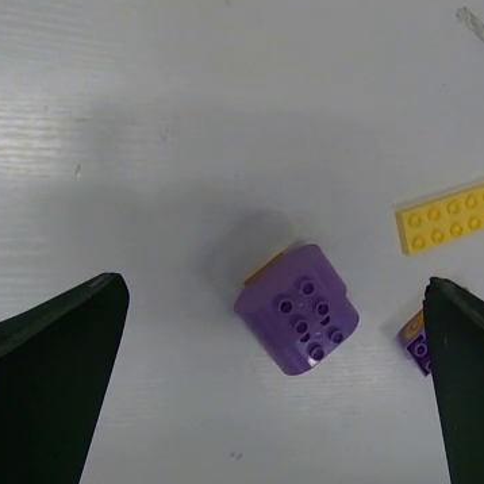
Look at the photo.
- What's the distance to the purple lego @ x=295, y=306 from the camera position, in m?
- 0.298 m
- How wide is the purple lego @ x=295, y=306 where the fingers would close on it, in m?
- 0.058 m
